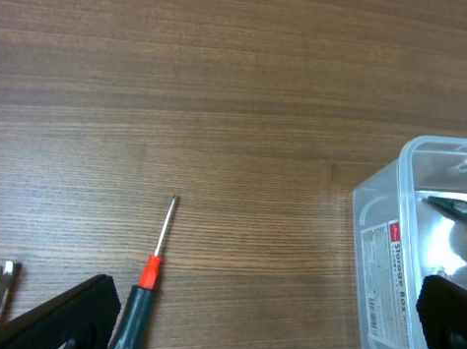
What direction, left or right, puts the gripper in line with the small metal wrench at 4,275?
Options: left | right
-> left
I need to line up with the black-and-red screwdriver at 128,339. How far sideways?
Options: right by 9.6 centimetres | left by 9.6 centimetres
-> left by 9.6 centimetres
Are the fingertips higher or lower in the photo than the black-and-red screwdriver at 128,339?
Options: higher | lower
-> higher
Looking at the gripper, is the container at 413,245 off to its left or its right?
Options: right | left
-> right
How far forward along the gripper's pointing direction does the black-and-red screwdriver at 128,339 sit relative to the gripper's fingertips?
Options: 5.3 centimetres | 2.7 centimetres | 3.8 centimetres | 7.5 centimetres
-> 7.5 centimetres
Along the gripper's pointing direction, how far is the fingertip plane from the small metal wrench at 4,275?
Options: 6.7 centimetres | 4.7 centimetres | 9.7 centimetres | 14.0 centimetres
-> 9.7 centimetres
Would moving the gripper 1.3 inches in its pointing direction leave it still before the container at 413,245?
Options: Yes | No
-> Yes
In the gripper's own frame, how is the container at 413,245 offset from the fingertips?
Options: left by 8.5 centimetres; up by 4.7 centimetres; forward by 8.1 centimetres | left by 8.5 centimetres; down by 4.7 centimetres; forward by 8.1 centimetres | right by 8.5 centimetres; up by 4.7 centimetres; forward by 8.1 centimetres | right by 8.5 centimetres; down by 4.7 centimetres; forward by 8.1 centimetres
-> right by 8.5 centimetres; down by 4.7 centimetres; forward by 8.1 centimetres
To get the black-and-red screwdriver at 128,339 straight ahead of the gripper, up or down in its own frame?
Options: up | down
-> down
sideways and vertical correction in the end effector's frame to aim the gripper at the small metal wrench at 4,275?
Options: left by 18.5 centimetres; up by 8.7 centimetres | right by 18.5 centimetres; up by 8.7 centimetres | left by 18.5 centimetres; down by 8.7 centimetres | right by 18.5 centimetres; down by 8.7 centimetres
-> left by 18.5 centimetres; down by 8.7 centimetres
